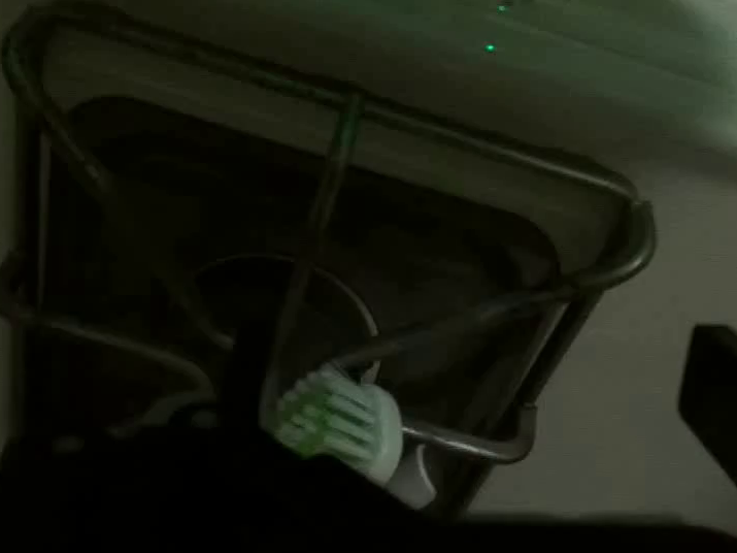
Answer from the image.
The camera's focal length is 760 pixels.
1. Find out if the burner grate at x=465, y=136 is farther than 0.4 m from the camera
no
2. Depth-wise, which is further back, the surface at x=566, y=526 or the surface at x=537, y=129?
the surface at x=537, y=129
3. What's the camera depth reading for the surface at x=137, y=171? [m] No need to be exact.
0.25 m
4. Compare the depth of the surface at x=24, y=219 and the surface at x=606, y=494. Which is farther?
the surface at x=606, y=494
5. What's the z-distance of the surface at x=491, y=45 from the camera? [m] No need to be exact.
0.24 m
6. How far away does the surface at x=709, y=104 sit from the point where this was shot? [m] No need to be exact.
0.25 m
